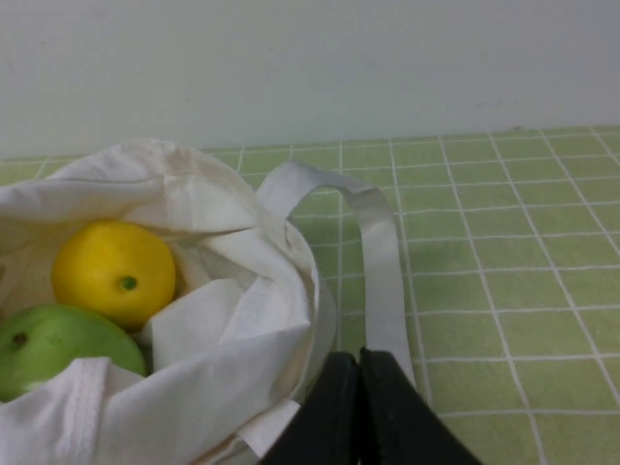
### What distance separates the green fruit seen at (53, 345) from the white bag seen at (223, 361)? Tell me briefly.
Around 3.0 inches.

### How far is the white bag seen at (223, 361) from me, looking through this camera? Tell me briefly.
Around 9.3 inches.

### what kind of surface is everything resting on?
it's a greenish tiled surface with pale grout lines.

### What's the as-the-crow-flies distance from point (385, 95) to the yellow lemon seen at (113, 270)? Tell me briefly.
About 13.7 inches apart.

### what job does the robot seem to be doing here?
packing or unpacking produce

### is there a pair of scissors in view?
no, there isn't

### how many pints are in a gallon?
there are 8 pints in a gallon.

